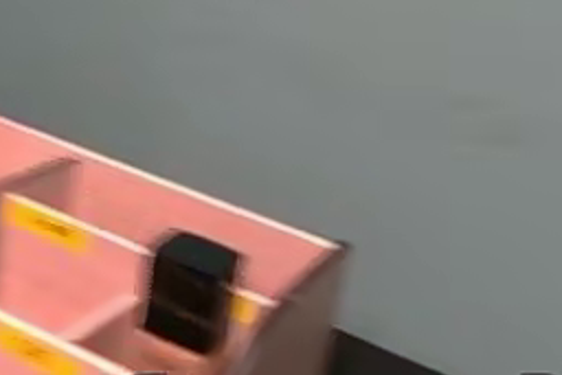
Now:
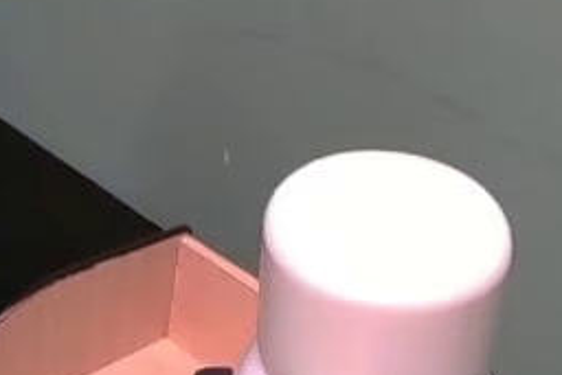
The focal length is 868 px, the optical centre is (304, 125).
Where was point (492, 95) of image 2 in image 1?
[169, 0]
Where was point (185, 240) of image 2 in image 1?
out of view
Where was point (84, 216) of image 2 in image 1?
out of view
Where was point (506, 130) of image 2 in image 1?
[180, 24]
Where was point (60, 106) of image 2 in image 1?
out of view
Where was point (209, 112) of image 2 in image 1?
out of view
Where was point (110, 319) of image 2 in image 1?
out of view
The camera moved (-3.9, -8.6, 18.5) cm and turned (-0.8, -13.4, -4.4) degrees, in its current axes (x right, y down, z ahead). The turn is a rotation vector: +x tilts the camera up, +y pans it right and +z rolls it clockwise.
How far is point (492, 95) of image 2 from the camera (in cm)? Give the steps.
Match in image 1: (169, 0)
Lens distortion: small
With the camera's turn undone = (169, 0) rotated by (0.8, 13.4, 4.4) degrees = (383, -14)
Disparity in x = 383 - 492 = -109 px
Pixels from centre = 383 - 304 = 79 px
Depth = (focal length * move right - pixels from centre * move ahead) / disparity = (868 * (-3.9) - 79 * 18.5) / (-109) = (-3385.2 - 1461.5) / (-109) = -4846.7 / (-109) = 44.5 cm
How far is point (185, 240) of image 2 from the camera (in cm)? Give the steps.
Match in image 1: out of view, so can't triangulate
Depth by eye ~ 37.5 cm
